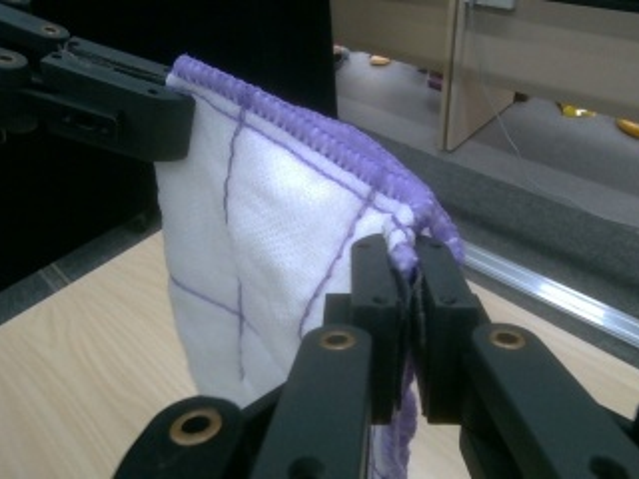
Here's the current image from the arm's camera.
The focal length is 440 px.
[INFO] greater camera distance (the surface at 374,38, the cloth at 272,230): surface at 374,38
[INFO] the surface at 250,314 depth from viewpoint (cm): 15.6
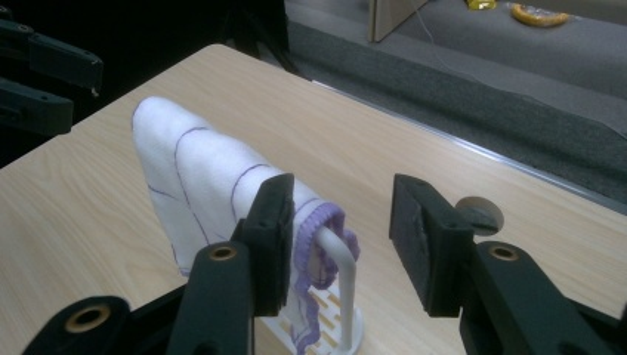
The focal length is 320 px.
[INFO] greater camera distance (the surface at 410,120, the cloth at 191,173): surface at 410,120
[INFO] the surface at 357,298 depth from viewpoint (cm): 30.0
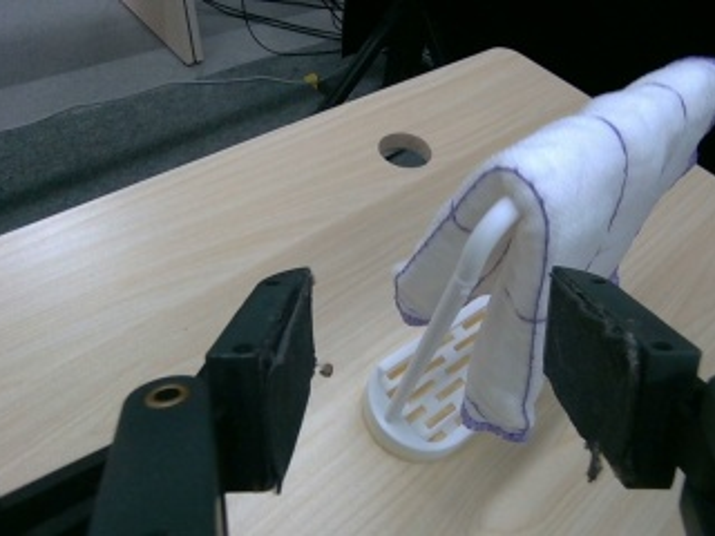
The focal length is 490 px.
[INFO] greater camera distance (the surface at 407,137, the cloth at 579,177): surface at 407,137
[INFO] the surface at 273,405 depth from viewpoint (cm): 7.3
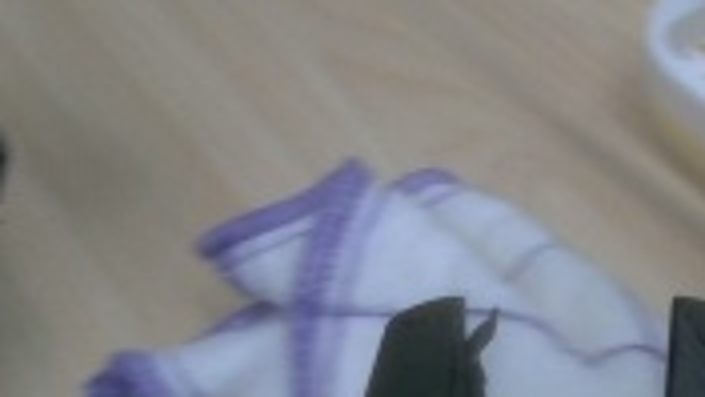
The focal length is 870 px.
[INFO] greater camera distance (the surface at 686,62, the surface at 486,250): surface at 686,62
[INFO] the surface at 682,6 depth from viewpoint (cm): 25.2
